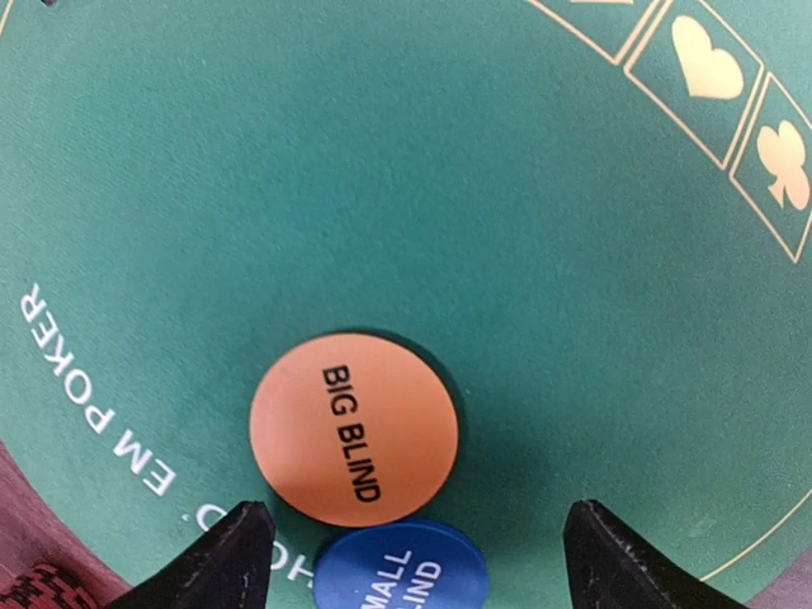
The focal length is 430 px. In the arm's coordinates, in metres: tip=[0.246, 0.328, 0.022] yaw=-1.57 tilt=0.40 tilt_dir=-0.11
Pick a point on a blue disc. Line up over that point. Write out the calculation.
Blue disc: at (412, 563)
Where the gripper would land: (418, 520)
Error right in the image: about -0.002 m
Error up in the image: about -0.014 m
Image right, in the arm's axes = (cos(yaw), sin(yaw)) = (cos(-1.57), sin(-1.57)) = (0.001, -1.000)
Image up, in the arm's axes = (-sin(yaw), cos(yaw)) = (1.000, 0.001)
Move = error right * image right + error up * image up = -0.002 * (0.001, -1.000) + (-0.014) * (1.000, 0.001) = (-0.014, 0.002) m
New position = tip + move = (0.246, 0.328) + (-0.014, 0.002) = (0.232, 0.330) m
Length of the move = sqrt((-0.014)^2 + 0.002^2) = 0.014 m
Lined up to begin with (within 0.02 m)? 0.014 < 0.02, so yes
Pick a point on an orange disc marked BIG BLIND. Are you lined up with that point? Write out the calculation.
Orange disc marked BIG BLIND: at (357, 434)
Where the gripper would land: (418, 520)
Error right in the image: about -0.014 m
Error up in the image: about 0.024 m
Image right, in the arm's axes = (cos(yaw), sin(yaw)) = (cos(-1.57), sin(-1.57)) = (0.001, -1.000)
Image up, in the arm's axes = (-sin(yaw), cos(yaw)) = (1.000, 0.001)
Move = error right * image right + error up * image up = -0.014 * (0.001, -1.000) + 0.024 * (1.000, 0.001) = (0.024, 0.014) m
New position = tip + move = (0.246, 0.328) + (0.024, 0.014) = (0.270, 0.342) m
Length of the move = sqrt(0.024^2 + 0.014^2) = 0.028 m
Lined up (within 0.02 m)? 0.028 >= 0.02, so no
